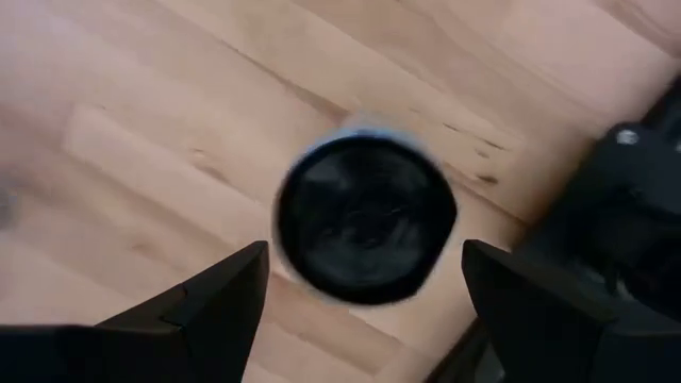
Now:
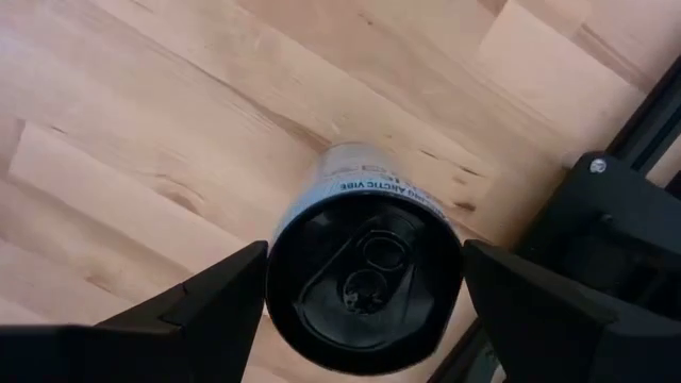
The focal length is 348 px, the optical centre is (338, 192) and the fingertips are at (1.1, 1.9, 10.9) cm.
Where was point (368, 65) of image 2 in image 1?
[394, 41]
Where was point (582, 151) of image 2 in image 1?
[612, 123]
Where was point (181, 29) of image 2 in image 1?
[216, 11]
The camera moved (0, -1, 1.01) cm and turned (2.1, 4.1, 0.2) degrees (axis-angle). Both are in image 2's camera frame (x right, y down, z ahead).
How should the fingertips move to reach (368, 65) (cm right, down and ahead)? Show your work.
Match in image 1: (394, 41)
Lens distortion: small
Corrected for the turn = (394, 41) rotated by (-2.1, -4.1, -0.2) degrees = (368, 57)
Parallax in y = 57 − 65 = -8 px, too small to triangulate
Depth by eye ≈ 23.1 cm
Right of the camera = (x − centre x) × depth / focal length = (368 − 338) × 23.1 / 348 = 2.0 cm
Down from the camera = (y − centre y) × depth / focal length = (65 − 192) × 23.1 / 348 = -8.4 cm
From the fingertips = (right, down, depth) − fingertips = (2.0, -8.4, 23.1) − (1.1, 1.9, 10.9) = (0.9, -10.3, 12.2) cm
Between the fingers? no
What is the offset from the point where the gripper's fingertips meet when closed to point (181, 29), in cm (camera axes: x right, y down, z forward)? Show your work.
Match in image 1: (216, 11)
Lens distortion: small
Corrected for the turn = (216, 11) rotated by (-2.1, -4.1, -0.2) degrees = (189, 23)
Parallax in x = 189 − 181 = 8 px, too small to triangulate
Depth by eye ≈ 22.8 cm
Right of the camera ≈ -10.4 cm
Down from the camera ≈ -10.8 cm
From the fingertips = (right, down, depth) − fingertips = (-10.4, -10.8, 22.8) − (1.1, 1.9, 10.9) = (-11.5, -12.7, 11.9) cm
Between the fingers? no
